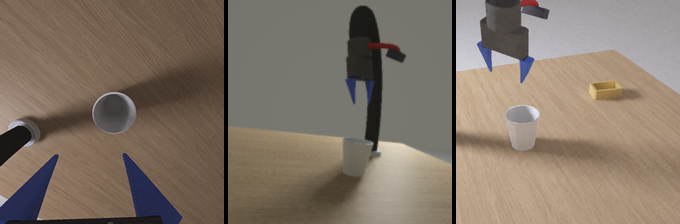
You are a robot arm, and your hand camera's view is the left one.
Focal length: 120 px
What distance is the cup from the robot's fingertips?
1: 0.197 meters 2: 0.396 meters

1

